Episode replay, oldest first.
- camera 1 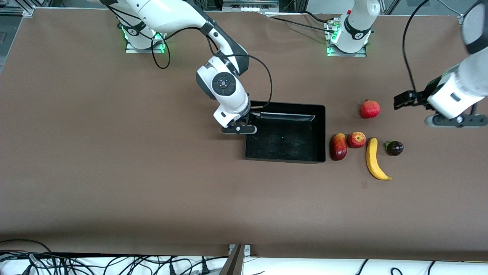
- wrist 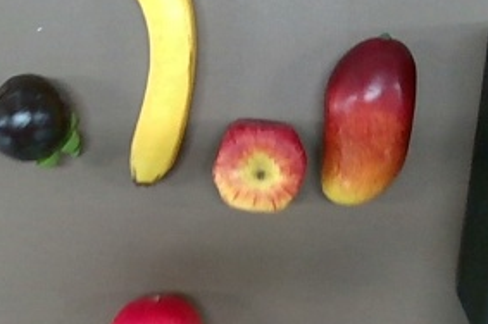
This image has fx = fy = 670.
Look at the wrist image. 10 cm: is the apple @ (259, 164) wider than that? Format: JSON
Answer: {"answer": false}
